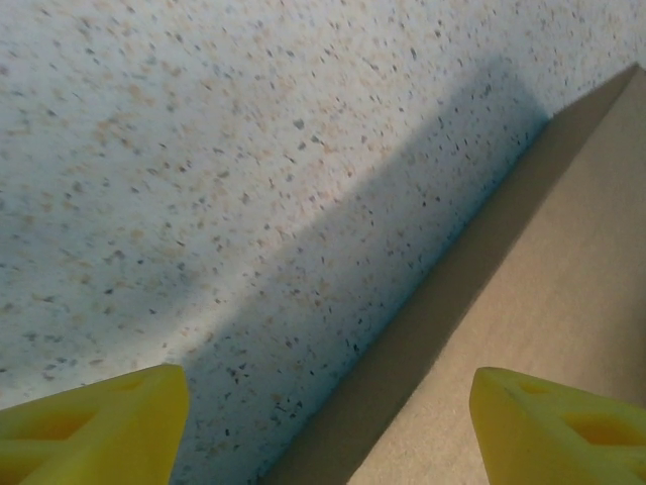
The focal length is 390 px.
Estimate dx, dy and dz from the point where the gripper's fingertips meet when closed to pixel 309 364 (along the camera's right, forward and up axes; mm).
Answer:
(-6, 57, -12)

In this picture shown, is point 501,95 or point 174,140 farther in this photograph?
point 501,95

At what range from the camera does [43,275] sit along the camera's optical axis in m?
0.119

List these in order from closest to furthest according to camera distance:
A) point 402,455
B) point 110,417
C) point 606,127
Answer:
point 110,417, point 402,455, point 606,127

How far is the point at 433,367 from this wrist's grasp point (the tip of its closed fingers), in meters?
0.040

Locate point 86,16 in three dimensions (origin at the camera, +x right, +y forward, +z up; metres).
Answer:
(-0.079, 0.130, 0.075)

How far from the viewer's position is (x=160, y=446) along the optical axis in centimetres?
8.1

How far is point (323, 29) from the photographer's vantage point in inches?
6.54

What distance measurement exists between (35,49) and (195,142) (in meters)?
0.055

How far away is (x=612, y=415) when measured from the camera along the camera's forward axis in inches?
2.67

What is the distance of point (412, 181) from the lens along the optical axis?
0.177 metres

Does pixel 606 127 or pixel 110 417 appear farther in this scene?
pixel 606 127

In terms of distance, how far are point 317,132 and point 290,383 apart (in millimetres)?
99

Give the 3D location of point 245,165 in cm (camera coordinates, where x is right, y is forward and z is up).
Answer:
(-2.9, 14.7, 2.9)

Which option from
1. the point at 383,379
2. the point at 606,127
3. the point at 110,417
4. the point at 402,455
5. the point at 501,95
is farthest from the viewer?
the point at 501,95

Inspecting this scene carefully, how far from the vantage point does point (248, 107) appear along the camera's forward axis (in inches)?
5.90

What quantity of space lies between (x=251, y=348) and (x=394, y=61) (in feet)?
0.458

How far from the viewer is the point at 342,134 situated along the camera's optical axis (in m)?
0.165

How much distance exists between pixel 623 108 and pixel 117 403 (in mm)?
201

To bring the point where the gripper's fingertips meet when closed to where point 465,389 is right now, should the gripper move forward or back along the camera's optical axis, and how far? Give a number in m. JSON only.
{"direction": "forward", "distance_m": 0.027}

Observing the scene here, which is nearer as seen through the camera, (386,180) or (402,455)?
(402,455)

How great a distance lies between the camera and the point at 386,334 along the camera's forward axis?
0.519ft

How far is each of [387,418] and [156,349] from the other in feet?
0.252

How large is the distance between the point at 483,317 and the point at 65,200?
0.454ft

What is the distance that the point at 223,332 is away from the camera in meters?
0.138

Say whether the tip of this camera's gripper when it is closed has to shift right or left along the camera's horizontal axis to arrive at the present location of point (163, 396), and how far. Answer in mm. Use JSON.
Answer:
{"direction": "left", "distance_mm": 35}

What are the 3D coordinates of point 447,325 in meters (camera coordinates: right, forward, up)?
(0.040, 0.125, -0.027)
